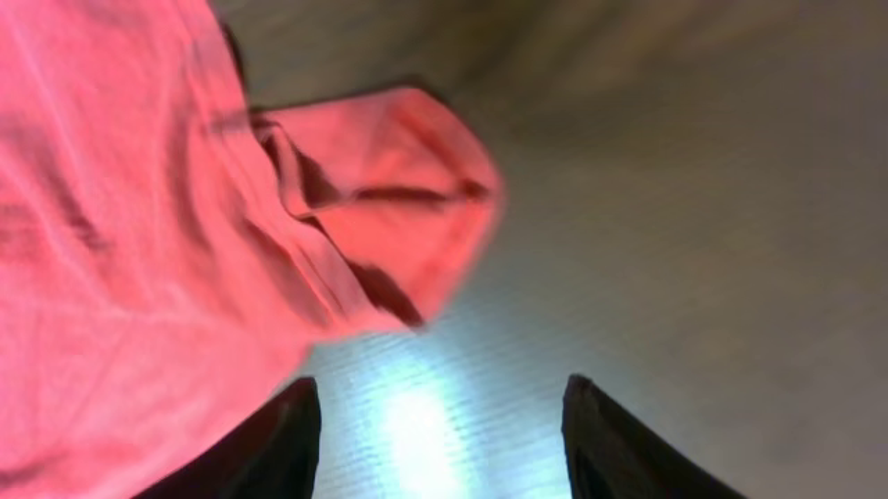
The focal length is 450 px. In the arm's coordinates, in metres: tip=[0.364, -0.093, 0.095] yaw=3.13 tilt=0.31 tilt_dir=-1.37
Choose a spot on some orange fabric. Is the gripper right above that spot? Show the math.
Orange fabric: at (226, 236)
Where the gripper would land: (457, 297)
Error right in the image ≈ -0.104 m
Error up in the image ≈ 0.027 m
Image right, in the arm's axes = (cos(yaw), sin(yaw)) = (cos(3.13), sin(3.13)) = (-1.000, 0.012)
Image up, in the arm's axes = (-sin(yaw), cos(yaw)) = (-0.012, -1.000)
Move = error right · image right + error up · image up = -0.104 · (-1.000, 0.012) + 0.027 · (-0.012, -1.000) = (0.104, -0.028) m
New position = tip + move = (0.364, -0.093) + (0.104, -0.028) = (0.468, -0.121) m
Length of the move = √(0.104² + (-0.028)²) = 0.108 m
Lined up (within 0.02 m)? 0.108 ≥ 0.02, so no
